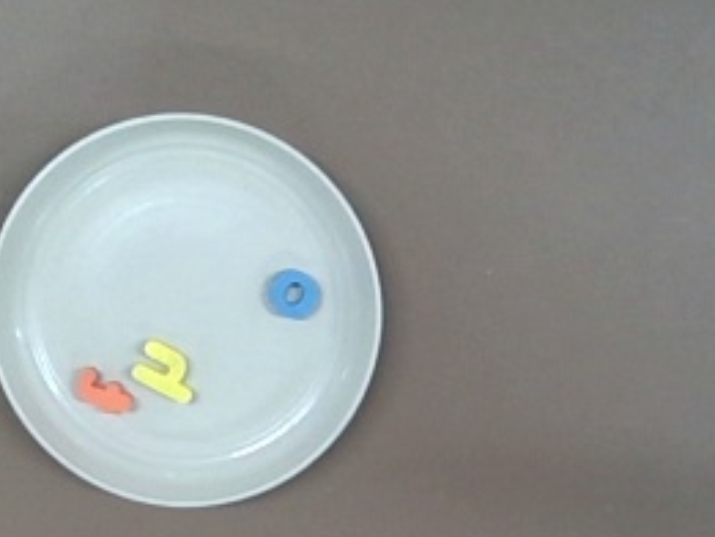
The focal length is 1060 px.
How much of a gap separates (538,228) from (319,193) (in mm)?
118

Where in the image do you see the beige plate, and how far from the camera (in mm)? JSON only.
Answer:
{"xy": [182, 206], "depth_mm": 543}

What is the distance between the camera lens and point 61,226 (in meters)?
0.53

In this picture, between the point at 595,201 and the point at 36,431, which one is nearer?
the point at 36,431

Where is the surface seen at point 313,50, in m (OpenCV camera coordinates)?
(-0.023, -0.107, 0.549)

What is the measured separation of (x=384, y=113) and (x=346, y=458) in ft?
0.59

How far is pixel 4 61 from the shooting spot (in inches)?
21.05

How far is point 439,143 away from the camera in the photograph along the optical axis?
1.834ft

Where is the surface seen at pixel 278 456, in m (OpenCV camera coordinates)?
(-0.042, 0.099, 0.550)

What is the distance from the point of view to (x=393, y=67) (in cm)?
55.4

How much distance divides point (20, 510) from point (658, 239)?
1.211 feet

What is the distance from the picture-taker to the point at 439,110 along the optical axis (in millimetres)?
557

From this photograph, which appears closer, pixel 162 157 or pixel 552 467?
pixel 162 157

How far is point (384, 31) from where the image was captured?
1.810 feet

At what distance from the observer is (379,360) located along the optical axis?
565 mm

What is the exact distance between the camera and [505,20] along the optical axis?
0.56 meters

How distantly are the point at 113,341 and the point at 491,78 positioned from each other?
23.4cm
